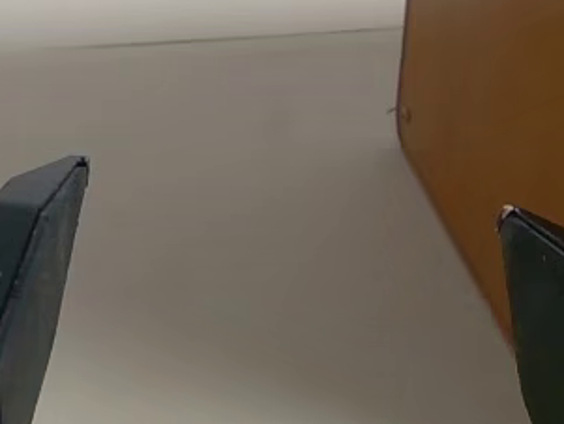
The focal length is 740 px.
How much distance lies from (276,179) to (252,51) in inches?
3.47

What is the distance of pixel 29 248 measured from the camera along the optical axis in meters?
0.08

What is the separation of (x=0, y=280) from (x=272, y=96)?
0.22 m

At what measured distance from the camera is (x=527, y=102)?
169 millimetres

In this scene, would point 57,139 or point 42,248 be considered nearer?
point 42,248

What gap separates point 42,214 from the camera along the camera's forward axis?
0.08 m

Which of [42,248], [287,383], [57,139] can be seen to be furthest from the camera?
[57,139]

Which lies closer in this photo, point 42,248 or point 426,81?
point 42,248

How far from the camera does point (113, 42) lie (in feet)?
1.06

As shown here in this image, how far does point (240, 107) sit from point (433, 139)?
0.08 m

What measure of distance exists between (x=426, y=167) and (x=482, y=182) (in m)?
0.04

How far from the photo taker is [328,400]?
0.583ft

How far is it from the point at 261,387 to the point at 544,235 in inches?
3.77

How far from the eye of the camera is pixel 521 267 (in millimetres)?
107

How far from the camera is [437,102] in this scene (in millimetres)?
224

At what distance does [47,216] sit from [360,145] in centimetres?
18.8

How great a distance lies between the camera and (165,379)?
0.18 meters

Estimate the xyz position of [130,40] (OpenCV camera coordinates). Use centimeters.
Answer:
(-6.8, -7.6, 32.3)

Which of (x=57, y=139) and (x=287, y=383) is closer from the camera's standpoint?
(x=287, y=383)

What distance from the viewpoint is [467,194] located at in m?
0.21

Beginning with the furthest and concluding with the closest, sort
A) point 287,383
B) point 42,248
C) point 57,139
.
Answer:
point 57,139
point 287,383
point 42,248

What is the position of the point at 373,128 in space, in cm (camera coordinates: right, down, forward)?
(3.3, -3.1, 27.1)

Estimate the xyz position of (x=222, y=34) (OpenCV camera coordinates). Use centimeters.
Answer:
(-2.7, -7.9, 32.6)
